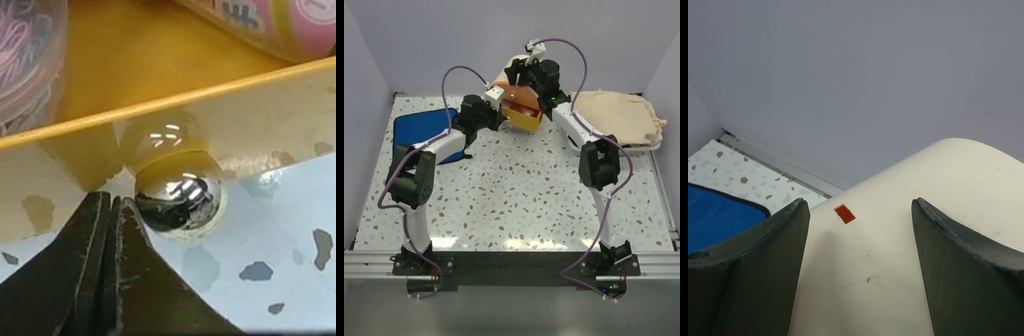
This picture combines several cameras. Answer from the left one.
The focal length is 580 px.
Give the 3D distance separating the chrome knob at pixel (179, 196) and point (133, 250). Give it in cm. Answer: 2.6 centimetres
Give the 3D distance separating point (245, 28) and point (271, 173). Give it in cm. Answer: 13.6 centimetres
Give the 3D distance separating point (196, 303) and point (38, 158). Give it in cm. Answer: 5.0 centimetres
